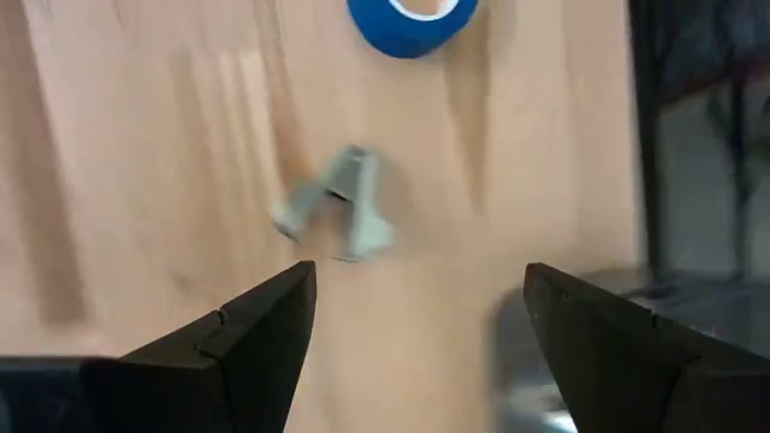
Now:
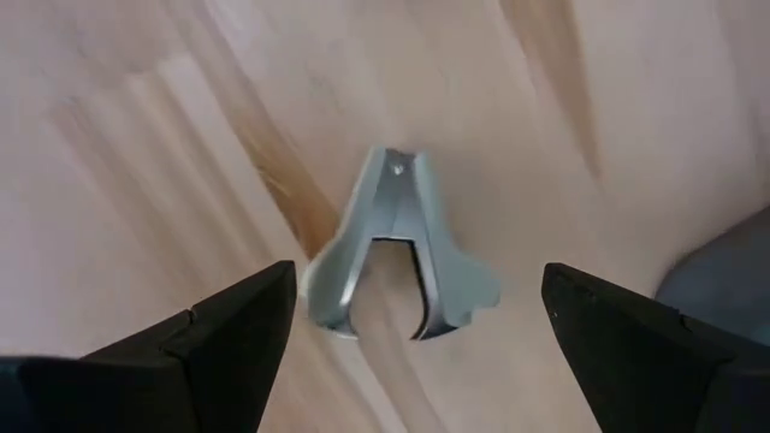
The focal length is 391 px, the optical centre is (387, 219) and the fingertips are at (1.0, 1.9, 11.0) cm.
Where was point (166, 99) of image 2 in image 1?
[237, 72]
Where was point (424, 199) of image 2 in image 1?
[364, 180]
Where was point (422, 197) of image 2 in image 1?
[364, 179]
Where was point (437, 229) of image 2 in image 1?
[367, 200]
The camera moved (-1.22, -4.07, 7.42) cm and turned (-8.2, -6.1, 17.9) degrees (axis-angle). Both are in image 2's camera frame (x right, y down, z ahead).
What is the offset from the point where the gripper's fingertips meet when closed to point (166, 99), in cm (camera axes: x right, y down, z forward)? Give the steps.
Match in image 1: (237, 72)
Lens distortion: small
Corrected for the turn = (237, 72) rotated by (8.2, 6.1, -17.9) degrees = (229, 62)
Parallax in x = 229 − 166 = 63 px
Pixels from centre = 229 − 387 = -158 px
Depth = (focal length × move right − pixels from centre × move ahead) / parallax = (391 × (-1.22) − (-158) × 7.42) / 63 = (-477.02 − (-1172.36)) / 63 = 695.34 / 63 = 11.0 cm
Right of the camera = (x − centre x) × depth / focal length = (166 − 387) × 11.0 / 391 = -6.2 cm
Down from the camera = (y − centre y) × depth / focal length = (99 − 219) × 11.0 / 391 = -3.4 cm
From the fingertips = (right, down, depth) − fingertips = (-6.2, -3.4, 11.0) − (1.0, 1.9, 11.0) = (-7.2, -5.3, 0.0) cm
Would closing now pinch that exact spot? no
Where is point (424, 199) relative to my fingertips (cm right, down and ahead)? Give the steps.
Match in image 1: (364, 180)
Lens distortion: small
Corrected for the turn = (364, 180) rotated by (8.2, 6.1, -17.9) degrees = (385, 126)
Parallax in y = 126 − 199 = -73 px
Pixels from centre = 126 − 219 = -93 px
Depth = (focal length × move down − pixels from centre × move ahead) / parallax = (391 × (-4.07) − (-93) × 7.42) / (-73) = (-1591.37 − (-690.06)) / (-73) = -901.31 / (-73) = 12.3 cm
Right of the camera = (x − centre x) × depth / focal length = (424 − 387) × 12.3 / 391 = 1.2 cm
Down from the camera = (y − centre y) × depth / focal length = (199 − 219) × 12.3 / 391 = -0.6 cm
From the fingertips = (right, down, depth) − fingertips = (1.2, -0.6, 12.3) − (1.0, 1.9, 11.0) = (0.2, -2.5, 1.3) cm
Would closing now pinch that exact spot? no
